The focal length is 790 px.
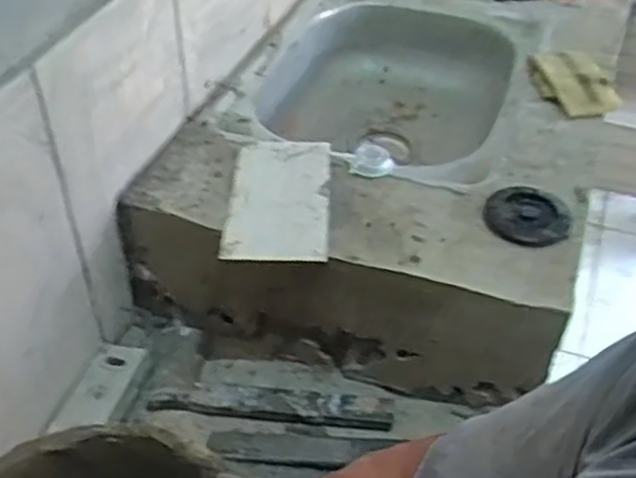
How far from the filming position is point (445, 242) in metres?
0.845

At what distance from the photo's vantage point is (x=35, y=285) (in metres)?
0.749

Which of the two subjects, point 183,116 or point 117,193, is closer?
point 117,193

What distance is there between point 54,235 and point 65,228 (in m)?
0.022

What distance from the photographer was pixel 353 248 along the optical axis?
2.686 feet

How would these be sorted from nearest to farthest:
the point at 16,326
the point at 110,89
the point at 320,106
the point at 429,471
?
the point at 429,471 → the point at 16,326 → the point at 110,89 → the point at 320,106

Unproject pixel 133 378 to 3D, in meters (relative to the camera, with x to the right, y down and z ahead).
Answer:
(-0.211, 0.159, 0.900)

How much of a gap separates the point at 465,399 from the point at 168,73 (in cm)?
49.8

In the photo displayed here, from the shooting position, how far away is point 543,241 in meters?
0.834

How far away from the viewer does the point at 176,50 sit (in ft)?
3.026

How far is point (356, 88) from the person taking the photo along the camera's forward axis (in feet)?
4.171

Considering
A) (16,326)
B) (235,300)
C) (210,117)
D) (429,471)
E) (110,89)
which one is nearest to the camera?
(429,471)

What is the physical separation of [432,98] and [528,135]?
0.288 m

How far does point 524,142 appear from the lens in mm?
988

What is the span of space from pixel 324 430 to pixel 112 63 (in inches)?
17.75

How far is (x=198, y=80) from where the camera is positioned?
996mm

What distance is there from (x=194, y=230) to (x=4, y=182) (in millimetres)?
225

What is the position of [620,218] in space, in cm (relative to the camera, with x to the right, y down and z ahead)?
(81.9, -5.7, 214.1)

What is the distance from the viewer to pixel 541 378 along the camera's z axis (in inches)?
32.36

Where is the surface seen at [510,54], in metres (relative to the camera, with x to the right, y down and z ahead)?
(0.306, -0.292, 1.247)

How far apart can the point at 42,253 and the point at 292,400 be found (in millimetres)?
317

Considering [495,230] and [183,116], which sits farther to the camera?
[183,116]

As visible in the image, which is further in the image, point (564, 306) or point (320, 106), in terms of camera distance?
point (320, 106)
